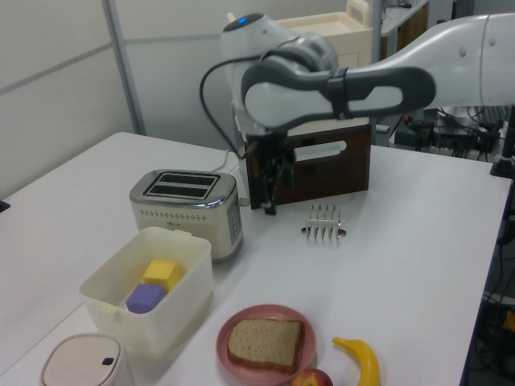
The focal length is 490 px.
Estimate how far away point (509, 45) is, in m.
0.55
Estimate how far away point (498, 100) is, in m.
0.59
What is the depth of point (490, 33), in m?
0.56
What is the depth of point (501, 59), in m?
0.55
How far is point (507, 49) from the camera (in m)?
0.55
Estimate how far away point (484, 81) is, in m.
0.57
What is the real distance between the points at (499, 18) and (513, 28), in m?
0.03
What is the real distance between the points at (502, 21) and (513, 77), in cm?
6.7
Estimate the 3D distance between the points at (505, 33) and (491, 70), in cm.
4.2
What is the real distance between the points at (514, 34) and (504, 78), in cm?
4.8
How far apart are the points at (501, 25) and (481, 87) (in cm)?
7.1
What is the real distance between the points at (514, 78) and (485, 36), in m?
0.06
